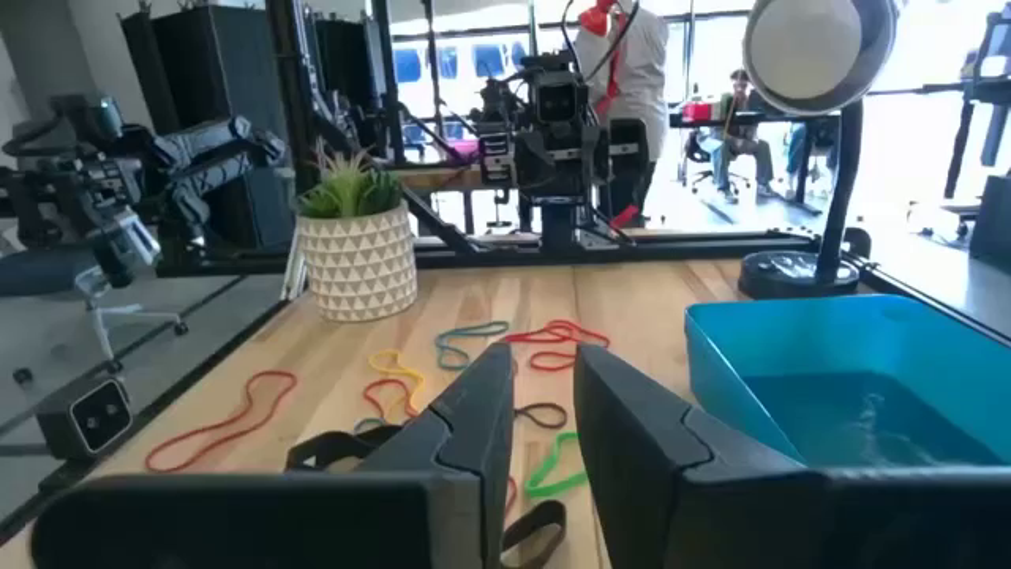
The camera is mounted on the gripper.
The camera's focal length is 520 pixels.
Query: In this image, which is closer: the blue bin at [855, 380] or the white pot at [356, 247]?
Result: blue bin
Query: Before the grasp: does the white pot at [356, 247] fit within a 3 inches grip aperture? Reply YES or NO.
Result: NO
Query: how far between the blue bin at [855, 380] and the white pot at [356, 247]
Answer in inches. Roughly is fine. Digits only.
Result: 20
